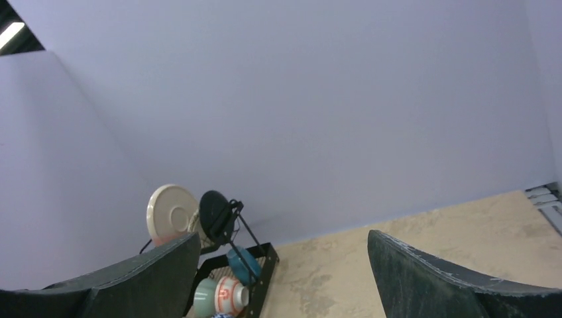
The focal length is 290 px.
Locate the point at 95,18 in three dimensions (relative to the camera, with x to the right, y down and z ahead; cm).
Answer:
(-57.1, -43.0, 84.8)

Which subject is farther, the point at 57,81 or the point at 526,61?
the point at 57,81

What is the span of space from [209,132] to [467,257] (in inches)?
30.27

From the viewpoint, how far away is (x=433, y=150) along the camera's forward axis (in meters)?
0.746

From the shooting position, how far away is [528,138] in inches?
26.48

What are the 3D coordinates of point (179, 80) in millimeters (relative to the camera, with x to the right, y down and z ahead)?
(-322, -248, 862)

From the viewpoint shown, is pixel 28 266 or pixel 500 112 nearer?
pixel 500 112

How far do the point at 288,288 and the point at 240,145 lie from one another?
44.6cm

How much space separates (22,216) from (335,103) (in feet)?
2.845

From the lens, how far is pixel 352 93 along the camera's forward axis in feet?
2.427

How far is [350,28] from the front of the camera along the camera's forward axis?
674 millimetres

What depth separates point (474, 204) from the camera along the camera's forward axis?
75.2 cm

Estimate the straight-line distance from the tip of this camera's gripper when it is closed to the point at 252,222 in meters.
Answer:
0.912

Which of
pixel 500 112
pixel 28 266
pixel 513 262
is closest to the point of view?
pixel 513 262

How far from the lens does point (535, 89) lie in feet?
2.051

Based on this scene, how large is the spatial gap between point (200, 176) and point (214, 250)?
1.198 feet

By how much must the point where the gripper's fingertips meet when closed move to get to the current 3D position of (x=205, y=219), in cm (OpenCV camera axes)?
(-19.9, 10.7, 57.5)

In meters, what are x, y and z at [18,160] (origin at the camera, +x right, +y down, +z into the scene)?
(-0.722, -0.006, 0.767)

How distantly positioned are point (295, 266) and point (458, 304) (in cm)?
85.6

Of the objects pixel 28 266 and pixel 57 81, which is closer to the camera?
pixel 28 266

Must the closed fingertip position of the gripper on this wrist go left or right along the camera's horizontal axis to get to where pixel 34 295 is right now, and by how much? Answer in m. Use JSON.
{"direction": "left", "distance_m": 0.041}

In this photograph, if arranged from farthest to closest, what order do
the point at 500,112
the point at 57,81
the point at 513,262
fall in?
the point at 57,81, the point at 500,112, the point at 513,262

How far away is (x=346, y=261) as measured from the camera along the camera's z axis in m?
0.794

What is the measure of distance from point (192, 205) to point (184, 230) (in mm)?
70

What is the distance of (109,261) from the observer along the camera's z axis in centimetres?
88.8

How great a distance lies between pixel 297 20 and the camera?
2.289ft

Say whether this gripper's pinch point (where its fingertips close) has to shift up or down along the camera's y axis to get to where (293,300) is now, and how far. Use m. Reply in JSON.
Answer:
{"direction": "down", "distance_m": 0.330}
